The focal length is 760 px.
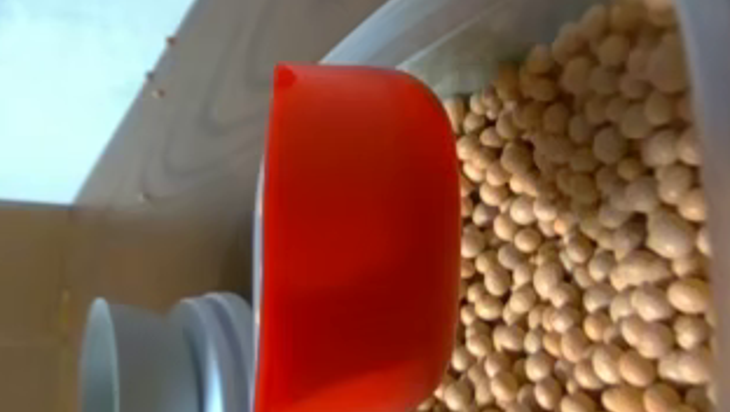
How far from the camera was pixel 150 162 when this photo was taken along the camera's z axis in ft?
2.257

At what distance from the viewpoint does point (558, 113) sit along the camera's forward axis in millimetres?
161

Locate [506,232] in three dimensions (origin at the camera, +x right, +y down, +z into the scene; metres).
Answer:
(0.030, 0.006, 0.170)

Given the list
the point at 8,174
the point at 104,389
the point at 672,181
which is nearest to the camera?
the point at 672,181

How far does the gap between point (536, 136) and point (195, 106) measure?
44.6 centimetres

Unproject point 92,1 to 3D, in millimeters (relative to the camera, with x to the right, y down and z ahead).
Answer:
(-212, -160, 576)

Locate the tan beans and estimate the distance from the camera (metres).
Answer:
(583, 282), 0.154 metres

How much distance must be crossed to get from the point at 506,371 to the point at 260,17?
13.70 inches

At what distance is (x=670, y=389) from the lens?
0.136 metres

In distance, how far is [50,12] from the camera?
0.586 meters

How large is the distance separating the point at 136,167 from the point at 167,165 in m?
0.118

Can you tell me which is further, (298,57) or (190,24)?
(190,24)

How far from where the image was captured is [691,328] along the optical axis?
0.134m

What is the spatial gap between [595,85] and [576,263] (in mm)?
34

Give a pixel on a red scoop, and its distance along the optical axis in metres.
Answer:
(354, 282), 0.098 metres

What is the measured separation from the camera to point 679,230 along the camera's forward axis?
137 millimetres

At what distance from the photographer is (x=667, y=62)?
139 millimetres

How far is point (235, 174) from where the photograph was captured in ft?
1.581

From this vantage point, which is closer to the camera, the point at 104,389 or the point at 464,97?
the point at 464,97
